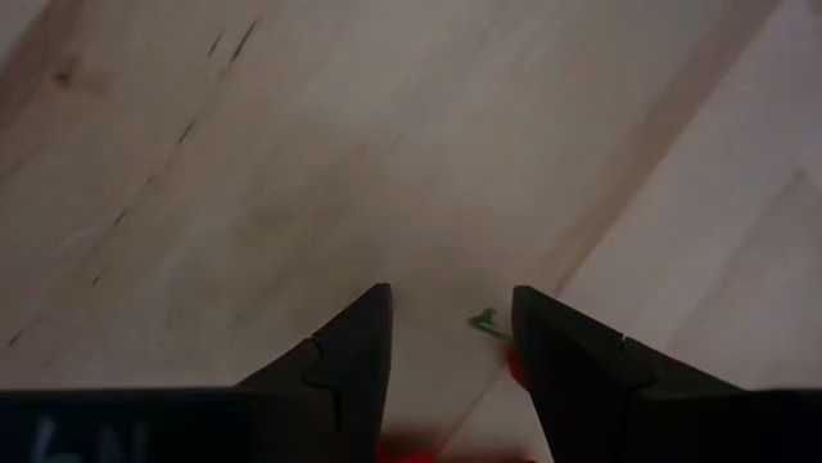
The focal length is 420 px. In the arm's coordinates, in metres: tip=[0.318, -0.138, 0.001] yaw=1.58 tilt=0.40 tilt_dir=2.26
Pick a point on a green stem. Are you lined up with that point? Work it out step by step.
Green stem: pixel (487, 323)
Where the gripper would land: (440, 299)
Gap right in the picture: about 0.015 m
Gap up in the picture: about -0.008 m
Picture right, in the arm's axes = (cos(yaw), sin(yaw)) = (cos(1.58), sin(1.58)) = (-0.009, 1.000)
Picture up, in the arm's axes = (-sin(yaw), cos(yaw)) = (-1.000, -0.009)
Move = gap right * picture right + gap up * picture up = 0.015 * (-0.009, 1.000) + (-0.008) * (-1.000, -0.009) = (0.008, 0.015) m
Goal = tip + move = (0.318, -0.138) + (0.008, 0.015) = (0.326, -0.123) m
Distance to move = sqrt(0.008^2 + 0.015^2) = 0.017 m
Lined up (within 0.02 m)? 0.017 < 0.02, so yes
